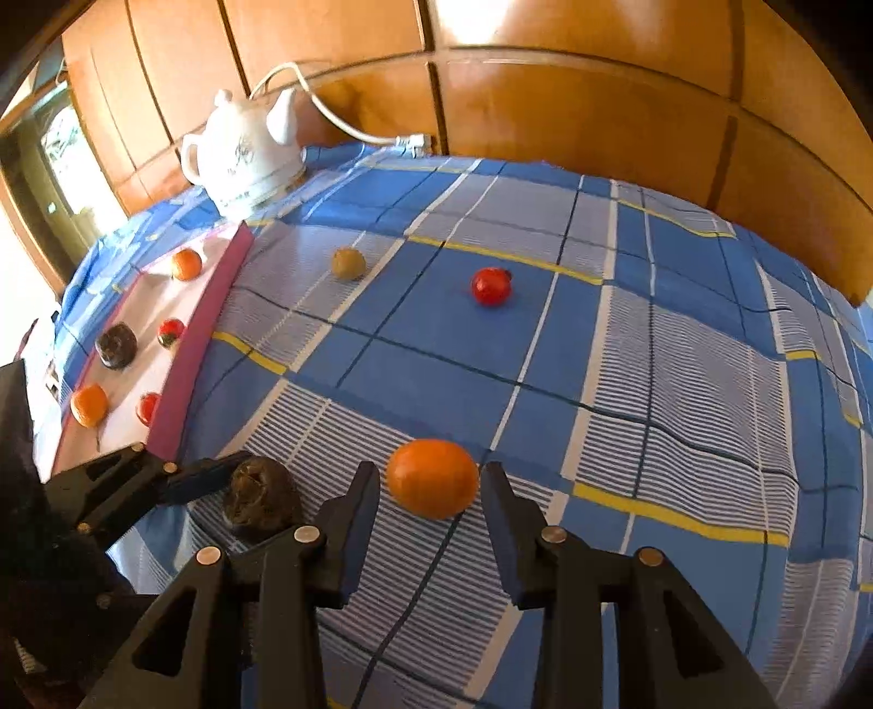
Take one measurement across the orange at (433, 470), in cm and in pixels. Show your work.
Actual size ~ 3.3 cm
Edge pixels: (425, 518), (439, 439)
Size in the image = sqrt((439 - 425)**2 + (518 - 439)**2) = 80 px
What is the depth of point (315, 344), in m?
0.214
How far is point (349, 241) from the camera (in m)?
0.280
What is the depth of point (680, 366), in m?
0.171
